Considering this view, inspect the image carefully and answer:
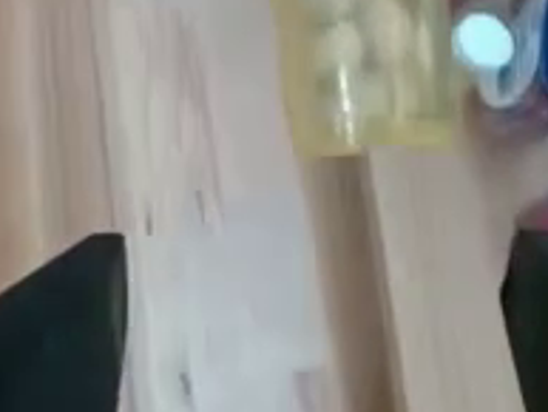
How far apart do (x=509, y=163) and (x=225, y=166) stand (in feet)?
0.46

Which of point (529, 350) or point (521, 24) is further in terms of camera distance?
point (521, 24)

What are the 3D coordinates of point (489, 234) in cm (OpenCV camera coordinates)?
(10.1, 1.3, 44.2)

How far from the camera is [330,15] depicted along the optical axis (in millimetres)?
108

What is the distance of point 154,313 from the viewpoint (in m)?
0.43

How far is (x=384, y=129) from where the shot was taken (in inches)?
4.37

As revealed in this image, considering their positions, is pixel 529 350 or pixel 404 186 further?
pixel 404 186

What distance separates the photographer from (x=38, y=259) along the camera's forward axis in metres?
0.42

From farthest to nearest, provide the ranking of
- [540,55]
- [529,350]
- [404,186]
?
[404,186] > [540,55] > [529,350]

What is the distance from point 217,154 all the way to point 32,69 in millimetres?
102

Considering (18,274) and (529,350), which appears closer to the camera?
(529,350)

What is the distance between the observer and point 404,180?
17.24 inches

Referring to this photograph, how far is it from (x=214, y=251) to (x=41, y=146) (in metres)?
0.10

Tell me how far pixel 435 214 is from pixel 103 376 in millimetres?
356

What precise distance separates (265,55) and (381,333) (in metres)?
0.16

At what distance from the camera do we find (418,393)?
0.41 metres

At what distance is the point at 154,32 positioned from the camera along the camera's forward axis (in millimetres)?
476

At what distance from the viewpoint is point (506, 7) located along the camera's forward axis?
445 millimetres

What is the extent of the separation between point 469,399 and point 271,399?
0.293 feet

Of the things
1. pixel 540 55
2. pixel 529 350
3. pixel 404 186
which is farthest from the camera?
pixel 404 186

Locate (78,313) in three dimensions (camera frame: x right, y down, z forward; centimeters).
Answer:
(-1.8, 1.0, 8.3)

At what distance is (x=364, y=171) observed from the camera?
17.38 inches

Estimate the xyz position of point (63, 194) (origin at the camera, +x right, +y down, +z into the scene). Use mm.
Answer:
(-100, -6, 437)
